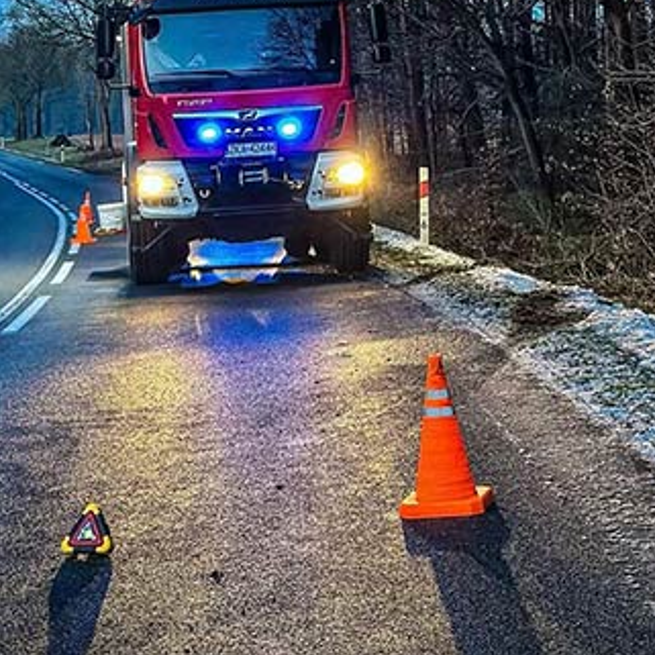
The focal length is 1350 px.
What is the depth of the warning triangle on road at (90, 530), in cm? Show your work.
Edges: (88, 503), (88, 557)
Actual size: about 21.5 cm
Apparent size = 557 - 503 = 54 px
Depth = focal length * actual size / apparent size = 1350 * 21.5 / 54 = 537.5 cm
